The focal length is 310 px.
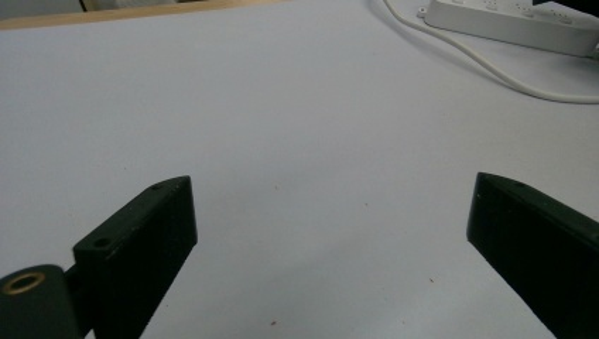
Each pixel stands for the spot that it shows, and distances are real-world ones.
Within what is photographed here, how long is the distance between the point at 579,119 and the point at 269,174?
29.4 centimetres

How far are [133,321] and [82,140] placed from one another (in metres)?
0.21

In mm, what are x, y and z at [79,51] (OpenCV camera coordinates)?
(-224, -121, 310)

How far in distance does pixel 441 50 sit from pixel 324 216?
0.28 m

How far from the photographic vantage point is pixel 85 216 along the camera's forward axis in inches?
7.04

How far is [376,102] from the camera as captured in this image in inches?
10.91

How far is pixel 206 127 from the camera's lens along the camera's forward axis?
0.24m

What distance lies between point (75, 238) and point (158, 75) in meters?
0.17

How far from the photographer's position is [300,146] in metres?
0.23

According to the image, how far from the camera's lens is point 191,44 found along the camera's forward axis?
0.33m

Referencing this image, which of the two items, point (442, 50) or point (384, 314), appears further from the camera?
point (442, 50)

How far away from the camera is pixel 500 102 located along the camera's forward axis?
0.29m

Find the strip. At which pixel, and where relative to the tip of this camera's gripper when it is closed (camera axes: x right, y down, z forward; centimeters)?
[510,21], offset (25.0, -18.9, 26.0)

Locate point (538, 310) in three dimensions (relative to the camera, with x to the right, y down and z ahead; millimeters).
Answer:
(58, 34, 73)

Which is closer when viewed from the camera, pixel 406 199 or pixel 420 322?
pixel 420 322

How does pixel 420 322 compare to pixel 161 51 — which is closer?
pixel 420 322

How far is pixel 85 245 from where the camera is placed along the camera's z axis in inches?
2.37

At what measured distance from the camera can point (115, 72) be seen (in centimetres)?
28.7
